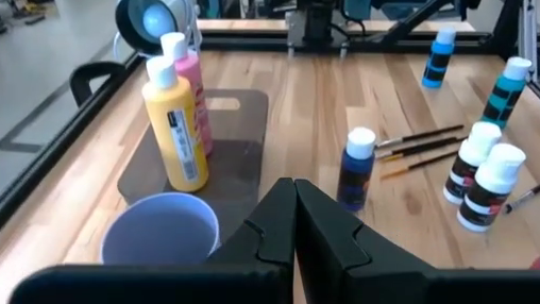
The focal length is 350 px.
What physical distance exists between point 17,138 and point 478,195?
2.377 metres

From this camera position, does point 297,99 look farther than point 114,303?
Yes

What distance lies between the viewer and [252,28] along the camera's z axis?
0.820 meters

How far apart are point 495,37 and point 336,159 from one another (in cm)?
47.6

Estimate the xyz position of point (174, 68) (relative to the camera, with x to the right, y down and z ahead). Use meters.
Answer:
(-0.095, -0.083, 0.339)

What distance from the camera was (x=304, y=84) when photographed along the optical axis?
62.8 cm

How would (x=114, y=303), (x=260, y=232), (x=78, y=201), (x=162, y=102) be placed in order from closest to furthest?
(x=114, y=303)
(x=260, y=232)
(x=162, y=102)
(x=78, y=201)

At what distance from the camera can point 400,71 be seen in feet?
2.154

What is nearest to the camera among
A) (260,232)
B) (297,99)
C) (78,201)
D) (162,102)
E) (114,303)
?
(114,303)

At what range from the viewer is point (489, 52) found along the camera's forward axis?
0.698 meters

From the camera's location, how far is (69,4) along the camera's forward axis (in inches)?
157.79

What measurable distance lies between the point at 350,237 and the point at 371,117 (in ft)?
1.651

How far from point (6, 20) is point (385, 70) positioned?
4.404 m

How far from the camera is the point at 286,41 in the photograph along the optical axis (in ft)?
2.401

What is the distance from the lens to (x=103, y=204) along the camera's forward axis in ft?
1.373

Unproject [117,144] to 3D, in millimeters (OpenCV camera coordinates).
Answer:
(-228, -12, 509)

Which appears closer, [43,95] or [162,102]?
[162,102]

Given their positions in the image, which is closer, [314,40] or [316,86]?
[316,86]

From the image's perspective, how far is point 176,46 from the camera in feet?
1.247

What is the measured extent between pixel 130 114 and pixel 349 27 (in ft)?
1.688

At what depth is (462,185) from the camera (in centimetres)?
38.5

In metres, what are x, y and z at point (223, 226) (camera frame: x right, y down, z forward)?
(-0.052, 0.084, 0.388)
